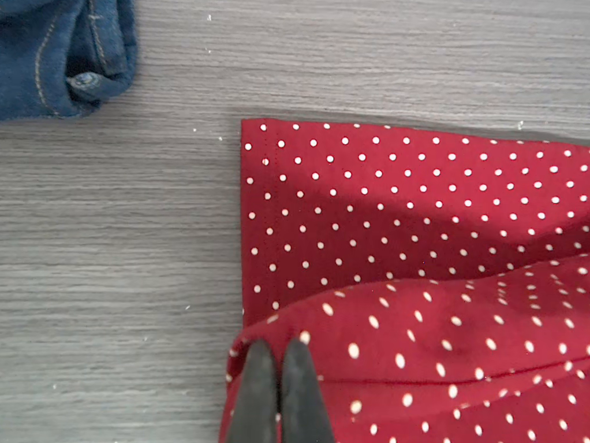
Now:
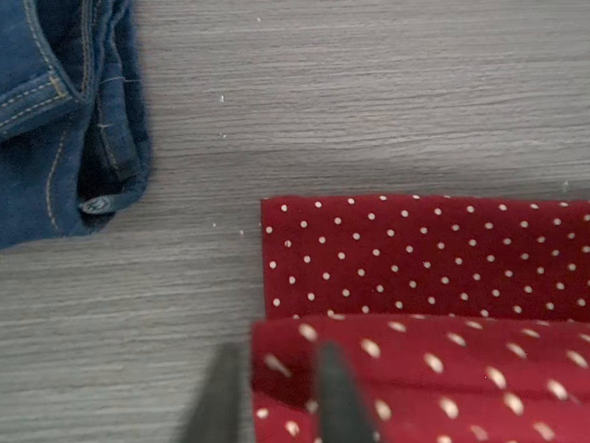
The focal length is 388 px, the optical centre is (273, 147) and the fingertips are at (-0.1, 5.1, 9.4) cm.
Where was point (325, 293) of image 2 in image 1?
[297, 208]
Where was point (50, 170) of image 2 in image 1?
[40, 45]
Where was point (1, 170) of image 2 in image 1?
out of view
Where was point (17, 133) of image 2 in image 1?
[10, 11]
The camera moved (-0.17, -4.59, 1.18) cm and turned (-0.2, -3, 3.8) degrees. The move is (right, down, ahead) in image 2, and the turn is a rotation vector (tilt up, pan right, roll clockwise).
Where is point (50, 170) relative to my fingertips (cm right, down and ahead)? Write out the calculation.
Match in image 1: (40, 45)
Lens distortion: small, but non-square pixels can throw off triangulation
Depth by eye: about 16.7 cm
Right of the camera = (x - centre x) * depth / focal length = (50 - 273) * 16.7 / 388 = -9.6 cm
Down from the camera = (y - centre y) * depth / focal length = (170 - 147) * 16.7 / 388 = 1.0 cm
Offset = (right, down, depth) - fingertips = (-9.6, 1.0, 16.7) - (-0.1, 5.1, 9.4) = (-9.5, -4.1, 7.3) cm
Would the fingertips close on that exact spot? no
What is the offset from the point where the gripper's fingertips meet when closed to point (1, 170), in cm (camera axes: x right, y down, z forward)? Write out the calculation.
Match in image 1: out of view, so can't triangulate
Depth by eye: about 17.2 cm
Right of the camera = (x - centre x) * depth / focal length = (1 - 273) * 17.2 / 388 = -12.1 cm
Down from the camera = (y - centre y) * depth / focal length = (170 - 147) * 17.2 / 388 = 1.0 cm
Offset = (right, down, depth) - fingertips = (-12.1, 1.0, 17.2) - (-0.1, 5.1, 9.4) = (-12.0, -4.1, 7.8) cm
Would the fingertips close on that exact spot? no
